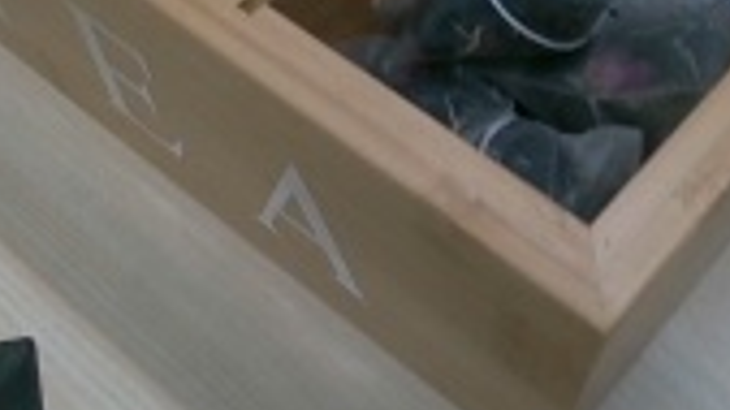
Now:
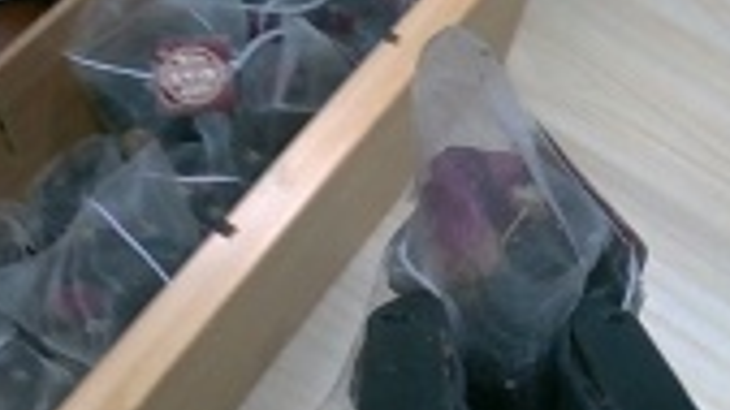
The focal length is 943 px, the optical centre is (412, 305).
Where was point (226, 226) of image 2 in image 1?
out of view
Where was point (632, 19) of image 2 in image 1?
out of view
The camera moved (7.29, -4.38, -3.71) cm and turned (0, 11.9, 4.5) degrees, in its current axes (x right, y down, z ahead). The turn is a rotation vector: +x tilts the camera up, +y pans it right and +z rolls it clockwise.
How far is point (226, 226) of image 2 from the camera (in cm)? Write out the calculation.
In image 1: out of view, so can't triangulate
Depth ≈ 20.8 cm
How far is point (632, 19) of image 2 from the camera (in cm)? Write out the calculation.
In image 1: out of view, so can't triangulate
Depth ≈ 36.0 cm
